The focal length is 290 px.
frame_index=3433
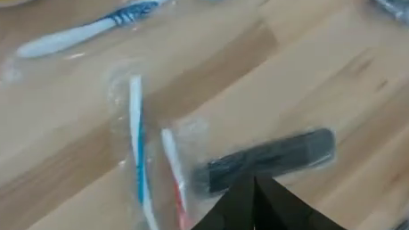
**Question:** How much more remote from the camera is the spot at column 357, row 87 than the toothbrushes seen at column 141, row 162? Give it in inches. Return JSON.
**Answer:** {"estimate_in": 1.6}

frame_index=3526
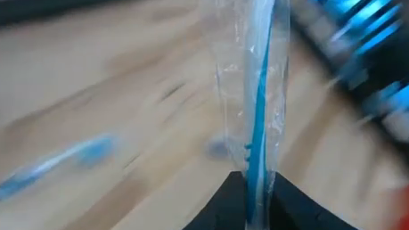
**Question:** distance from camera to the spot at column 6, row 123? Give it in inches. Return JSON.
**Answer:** {"estimate_in": 10.7}

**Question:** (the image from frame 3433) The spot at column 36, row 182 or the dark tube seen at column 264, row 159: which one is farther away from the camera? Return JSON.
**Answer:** {"estimate": "dark tube seen at column 264, row 159"}

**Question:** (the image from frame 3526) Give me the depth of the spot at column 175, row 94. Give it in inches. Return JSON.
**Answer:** {"estimate_in": 15.1}

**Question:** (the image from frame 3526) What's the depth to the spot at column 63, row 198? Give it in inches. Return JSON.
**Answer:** {"estimate_in": 10.3}

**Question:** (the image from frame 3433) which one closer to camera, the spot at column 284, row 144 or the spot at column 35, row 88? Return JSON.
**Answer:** {"estimate": "spot at column 35, row 88"}

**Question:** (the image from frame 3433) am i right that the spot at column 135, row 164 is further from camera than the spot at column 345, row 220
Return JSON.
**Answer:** {"estimate": false}

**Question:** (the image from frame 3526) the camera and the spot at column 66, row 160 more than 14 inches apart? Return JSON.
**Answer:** {"estimate": false}

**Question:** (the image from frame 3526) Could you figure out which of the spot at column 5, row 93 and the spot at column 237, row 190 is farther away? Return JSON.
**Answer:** {"estimate": "spot at column 5, row 93"}

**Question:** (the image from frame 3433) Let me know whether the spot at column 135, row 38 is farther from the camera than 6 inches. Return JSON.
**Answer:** {"estimate": true}

